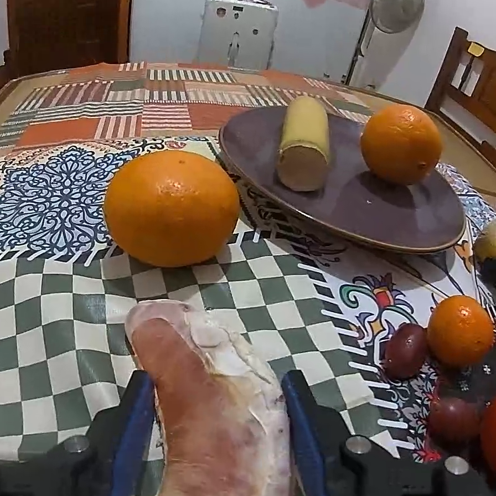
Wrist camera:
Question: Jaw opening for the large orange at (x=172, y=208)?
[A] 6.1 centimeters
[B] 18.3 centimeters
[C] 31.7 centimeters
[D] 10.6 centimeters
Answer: A

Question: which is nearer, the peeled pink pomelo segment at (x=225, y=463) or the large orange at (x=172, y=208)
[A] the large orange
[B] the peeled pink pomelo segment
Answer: B

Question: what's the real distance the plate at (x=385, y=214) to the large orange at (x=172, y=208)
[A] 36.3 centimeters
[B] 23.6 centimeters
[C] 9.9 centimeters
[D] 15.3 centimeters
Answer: D

